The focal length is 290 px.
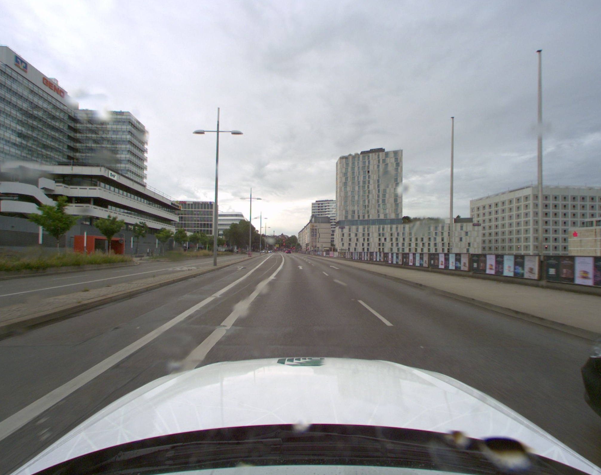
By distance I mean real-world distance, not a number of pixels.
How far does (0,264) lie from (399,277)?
77.7ft

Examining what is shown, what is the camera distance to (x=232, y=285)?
13227 millimetres

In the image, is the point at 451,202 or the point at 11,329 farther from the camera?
the point at 451,202

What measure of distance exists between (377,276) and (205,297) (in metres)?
11.4

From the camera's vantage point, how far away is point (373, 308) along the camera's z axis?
25.5 ft

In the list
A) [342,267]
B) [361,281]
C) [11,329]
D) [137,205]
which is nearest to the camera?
[11,329]

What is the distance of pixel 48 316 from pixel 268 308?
16.6 ft

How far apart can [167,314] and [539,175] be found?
13686 millimetres

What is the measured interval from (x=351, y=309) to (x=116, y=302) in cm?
735

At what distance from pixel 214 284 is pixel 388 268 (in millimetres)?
14074

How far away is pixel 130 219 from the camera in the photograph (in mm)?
71651

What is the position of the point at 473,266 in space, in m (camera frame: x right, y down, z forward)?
(8.42, 1.39, 14.17)

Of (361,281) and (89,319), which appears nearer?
(89,319)

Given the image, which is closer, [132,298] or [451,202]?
[132,298]

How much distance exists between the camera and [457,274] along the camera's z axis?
50.8 feet

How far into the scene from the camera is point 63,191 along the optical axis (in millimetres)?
55975

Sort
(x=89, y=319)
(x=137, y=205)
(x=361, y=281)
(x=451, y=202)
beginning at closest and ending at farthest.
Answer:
(x=89, y=319) → (x=361, y=281) → (x=451, y=202) → (x=137, y=205)

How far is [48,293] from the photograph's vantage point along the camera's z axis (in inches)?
446

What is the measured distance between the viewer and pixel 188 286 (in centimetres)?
1298

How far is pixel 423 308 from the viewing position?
790 cm

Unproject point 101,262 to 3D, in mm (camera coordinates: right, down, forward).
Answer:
(-19326, 2400, 28025)

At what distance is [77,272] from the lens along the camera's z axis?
23383 mm

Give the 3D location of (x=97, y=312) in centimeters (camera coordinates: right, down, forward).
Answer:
(-561, 204, 790)
